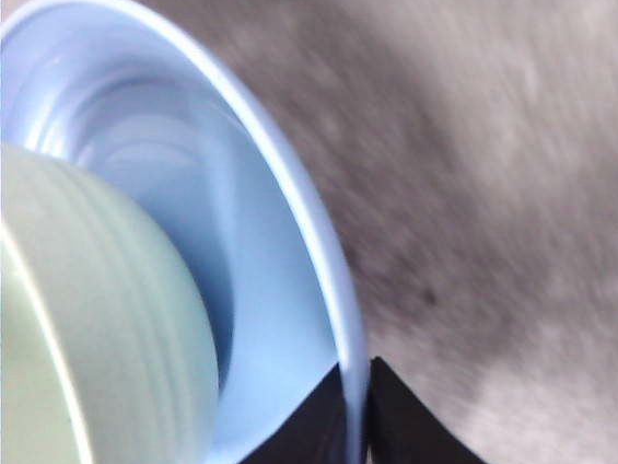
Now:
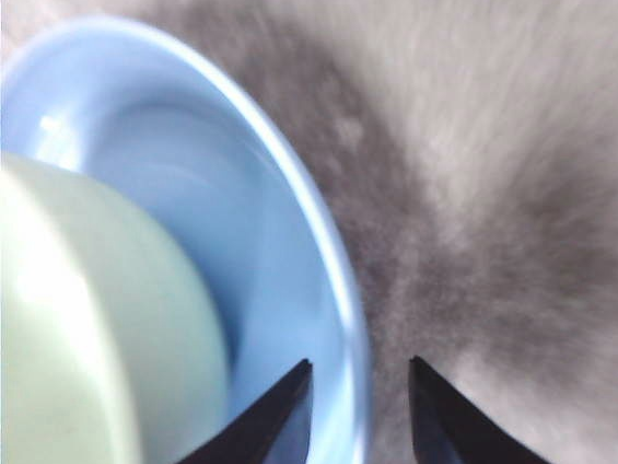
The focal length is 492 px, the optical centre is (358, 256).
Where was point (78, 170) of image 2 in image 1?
out of view
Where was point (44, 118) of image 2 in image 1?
out of view
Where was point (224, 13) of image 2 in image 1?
out of view
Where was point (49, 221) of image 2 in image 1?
out of view
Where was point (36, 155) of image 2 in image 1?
out of view
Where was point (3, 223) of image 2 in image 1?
out of view
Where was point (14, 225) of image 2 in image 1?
out of view
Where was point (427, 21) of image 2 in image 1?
out of view
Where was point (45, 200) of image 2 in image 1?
out of view
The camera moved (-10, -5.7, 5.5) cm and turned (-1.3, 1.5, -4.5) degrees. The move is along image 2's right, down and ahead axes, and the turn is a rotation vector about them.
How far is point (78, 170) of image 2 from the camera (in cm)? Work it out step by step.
In image 1: out of view, so can't triangulate
Estimated depth ≈ 18.7 cm
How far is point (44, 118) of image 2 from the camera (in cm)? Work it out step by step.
In image 1: out of view, so can't triangulate
Estimated depth ≈ 18.0 cm
